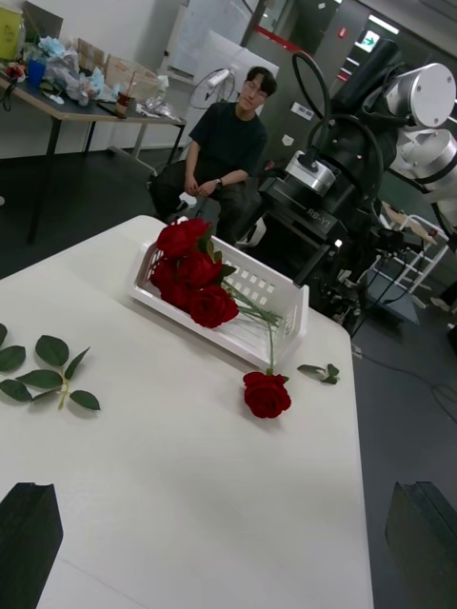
Is the surface at (413, 428) nearer to the camera than the surface at (129, 35), or the other way round?

the surface at (413, 428)

Compared to the surface at (391, 51), how much farther from the lens is the surface at (84, 407), in inches?

3.4 inches

Need depth of the surface at (77, 108) from the camera. Answer in inches.

73.1 inches

